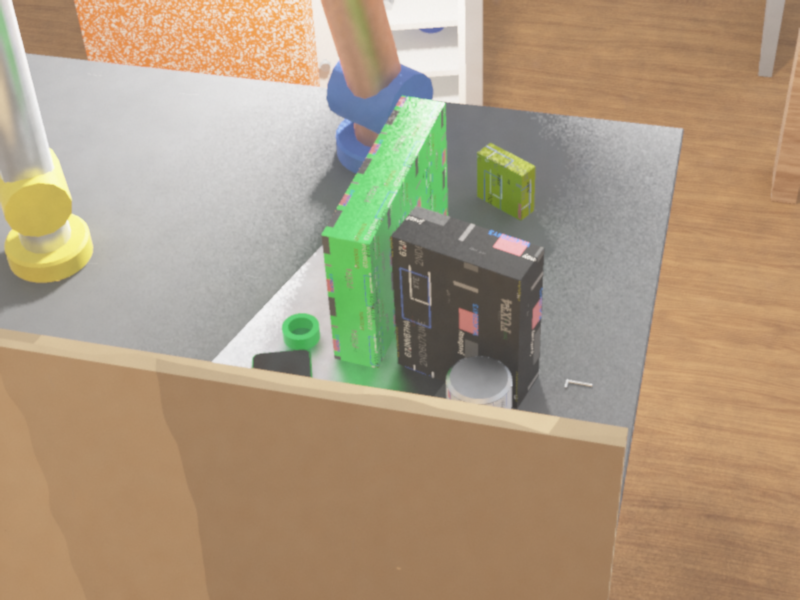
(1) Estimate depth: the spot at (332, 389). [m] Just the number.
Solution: 1.14
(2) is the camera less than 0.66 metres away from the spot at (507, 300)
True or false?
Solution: False.
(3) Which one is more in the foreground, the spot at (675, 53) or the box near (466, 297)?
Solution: box near (466, 297)
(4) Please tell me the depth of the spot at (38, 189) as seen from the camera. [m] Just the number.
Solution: 1.77
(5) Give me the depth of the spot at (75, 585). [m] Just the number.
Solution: 1.44
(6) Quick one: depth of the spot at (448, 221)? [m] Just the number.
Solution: 1.60
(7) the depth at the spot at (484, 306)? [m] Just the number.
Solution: 1.58
